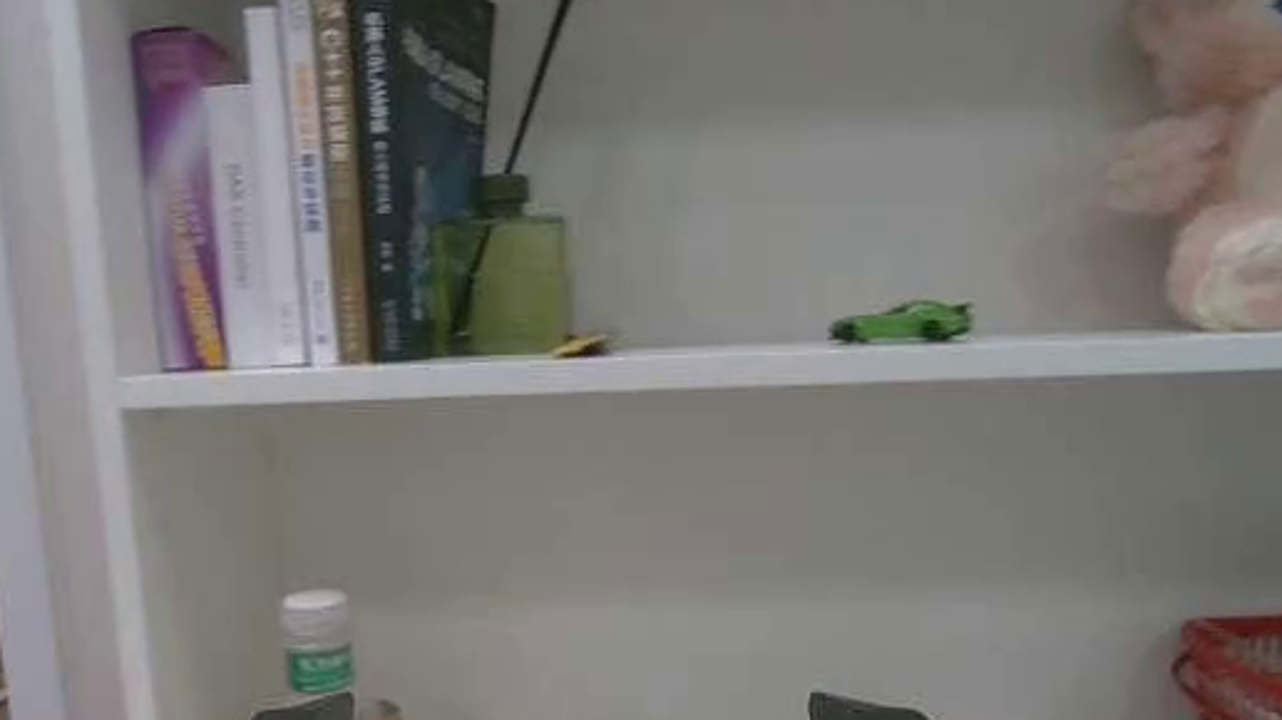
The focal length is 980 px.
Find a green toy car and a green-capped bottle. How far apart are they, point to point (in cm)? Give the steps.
Green toy car: pixel (900, 321), depth ~ 58.0 cm
Green-capped bottle: pixel (316, 646), depth ~ 59.8 cm
Gap in the image plane ~ 40.2 cm
Depth gap = 59.8 - 58.0 = 1.8 cm
Distance = sqrt(gap in the image plane**2 + depth gap**2) = sqrt(40.2**2 + 1.8**2) = 40.2 cm
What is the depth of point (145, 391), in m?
0.558
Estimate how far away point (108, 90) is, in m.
0.558
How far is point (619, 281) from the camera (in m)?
0.762
